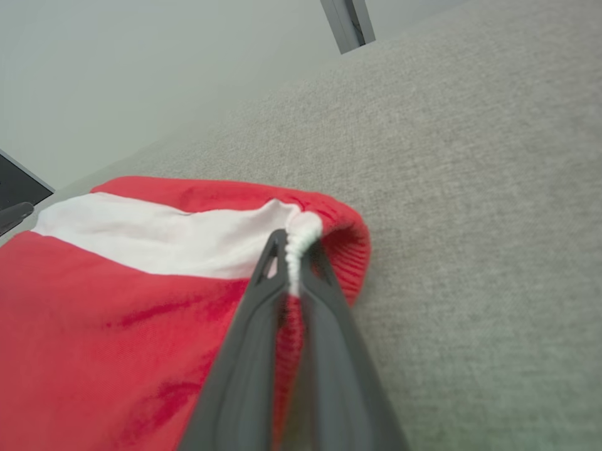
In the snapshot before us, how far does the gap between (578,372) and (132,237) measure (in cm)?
16.7

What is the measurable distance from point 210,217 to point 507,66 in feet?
0.529

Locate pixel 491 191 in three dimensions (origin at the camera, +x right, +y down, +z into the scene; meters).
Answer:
(0.068, -0.012, 0.109)

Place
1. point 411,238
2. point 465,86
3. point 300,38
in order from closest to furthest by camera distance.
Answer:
point 411,238 < point 465,86 < point 300,38

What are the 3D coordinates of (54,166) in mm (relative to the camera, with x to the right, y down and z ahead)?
(-705, -168, 854)

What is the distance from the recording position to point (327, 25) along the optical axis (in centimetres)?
51.5

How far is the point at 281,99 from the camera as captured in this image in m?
0.261

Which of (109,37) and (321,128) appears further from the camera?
(109,37)

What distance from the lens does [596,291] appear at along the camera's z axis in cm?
7.8

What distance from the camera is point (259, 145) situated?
214mm

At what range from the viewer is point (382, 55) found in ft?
0.764

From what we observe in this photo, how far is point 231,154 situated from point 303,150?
0.069m

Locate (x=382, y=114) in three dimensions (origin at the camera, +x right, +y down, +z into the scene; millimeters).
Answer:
(44, -61, 169)

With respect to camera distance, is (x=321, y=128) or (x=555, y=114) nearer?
(x=555, y=114)

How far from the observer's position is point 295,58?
1.833 feet

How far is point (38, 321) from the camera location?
0.143 metres

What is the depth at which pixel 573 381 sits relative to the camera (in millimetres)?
70

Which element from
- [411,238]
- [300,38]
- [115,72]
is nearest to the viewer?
[411,238]

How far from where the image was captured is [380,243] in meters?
0.116

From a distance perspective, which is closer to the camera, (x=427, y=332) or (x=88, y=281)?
(x=427, y=332)

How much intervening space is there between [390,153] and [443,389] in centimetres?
10.1

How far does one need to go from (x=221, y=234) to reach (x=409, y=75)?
15.0cm

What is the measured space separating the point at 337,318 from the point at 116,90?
0.774 metres
